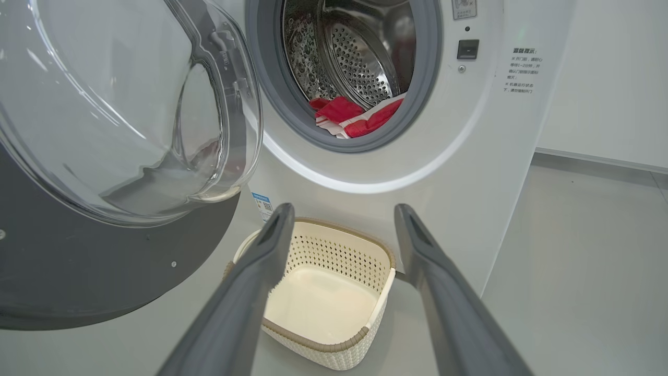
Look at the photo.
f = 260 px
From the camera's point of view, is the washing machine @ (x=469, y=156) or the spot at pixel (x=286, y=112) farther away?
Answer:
the spot at pixel (x=286, y=112)
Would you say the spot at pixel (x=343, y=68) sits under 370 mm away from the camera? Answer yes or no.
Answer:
no
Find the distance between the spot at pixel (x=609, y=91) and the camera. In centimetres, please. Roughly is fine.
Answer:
roughly 60 cm
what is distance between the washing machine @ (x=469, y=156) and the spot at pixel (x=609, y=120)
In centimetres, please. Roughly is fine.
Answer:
roughly 65 cm
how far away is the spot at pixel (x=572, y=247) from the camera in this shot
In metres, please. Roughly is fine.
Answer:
roughly 0.55 m
